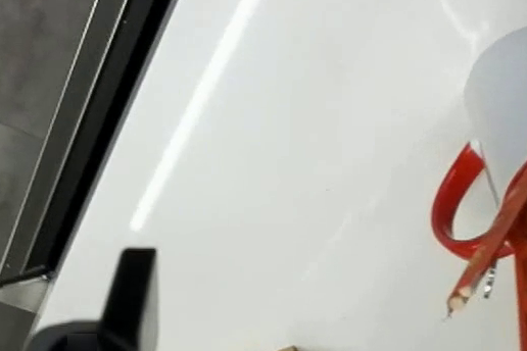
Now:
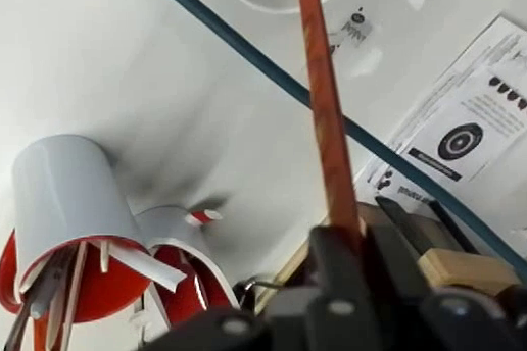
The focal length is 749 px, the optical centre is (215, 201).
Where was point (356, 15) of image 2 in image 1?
out of view
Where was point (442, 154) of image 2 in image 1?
out of view
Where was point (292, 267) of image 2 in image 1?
out of view
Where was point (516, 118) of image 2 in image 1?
out of view
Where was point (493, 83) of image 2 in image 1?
out of view
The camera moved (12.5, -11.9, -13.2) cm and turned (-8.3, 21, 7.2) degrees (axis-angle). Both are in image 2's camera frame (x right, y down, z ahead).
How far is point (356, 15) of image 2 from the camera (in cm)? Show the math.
Same point in image 1: out of view, so can't triangulate
Depth by eye ≈ 55.9 cm
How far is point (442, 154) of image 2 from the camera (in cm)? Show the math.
Same point in image 1: out of view, so can't triangulate
Depth by eye ≈ 69.0 cm
